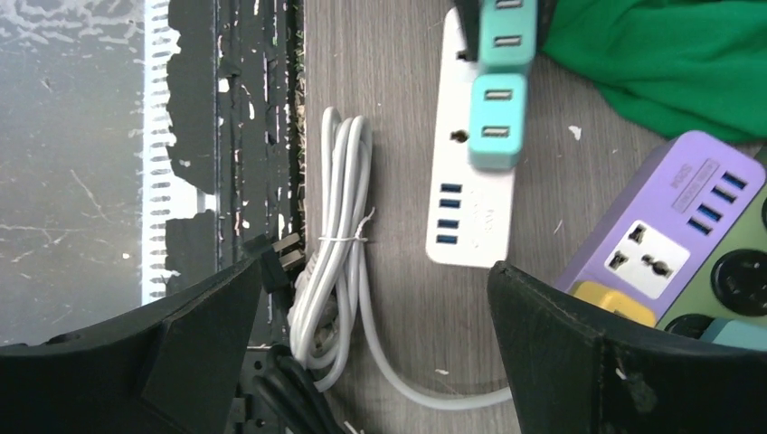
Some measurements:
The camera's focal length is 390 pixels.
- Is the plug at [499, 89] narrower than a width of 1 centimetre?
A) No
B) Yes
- A
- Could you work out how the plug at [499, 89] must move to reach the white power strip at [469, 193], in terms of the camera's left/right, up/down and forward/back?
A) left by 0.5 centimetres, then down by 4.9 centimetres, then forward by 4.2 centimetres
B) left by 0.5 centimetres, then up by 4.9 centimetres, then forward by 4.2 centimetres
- A
